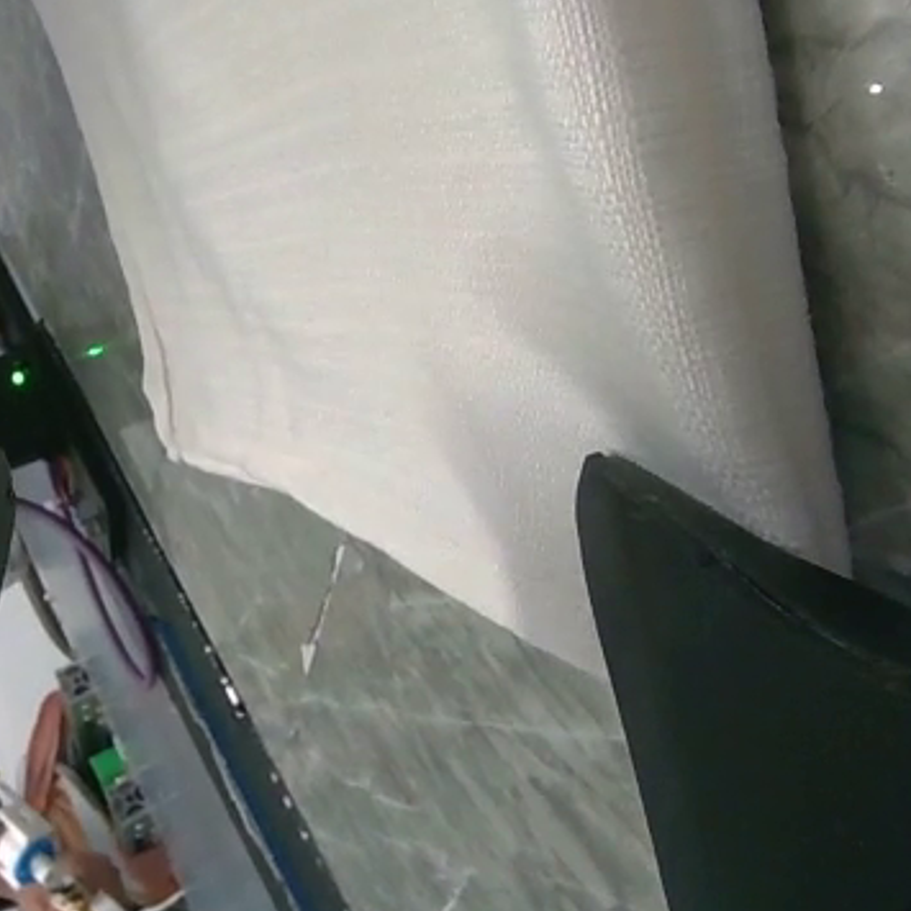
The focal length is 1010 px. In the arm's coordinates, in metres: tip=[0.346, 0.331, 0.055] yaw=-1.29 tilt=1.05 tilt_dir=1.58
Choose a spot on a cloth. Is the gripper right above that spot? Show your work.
Cloth: pixel (401, 11)
Spot straight below the gripper: (492, 398)
Error right in the image: about -0.029 m
Error up in the image: about 0.054 m
Image right, in the arm's axes = (cos(yaw), sin(yaw)) = (cos(-1.29), sin(-1.29)) = (0.277, -0.961)
Image up, in the arm's axes = (-sin(yaw), cos(yaw)) = (0.961, 0.277)
Move = error right * image right + error up * image up = -0.029 * (0.277, -0.961) + 0.054 * (0.961, 0.277) = (0.044, 0.043) m
New position = tip + move = (0.346, 0.331) + (0.044, 0.043) = (0.390, 0.374) m
Distance to move = sqrt(0.044^2 + 0.043^2) = 0.062 m
Lined up (within 0.02 m)? 0.062 >= 0.02, so no
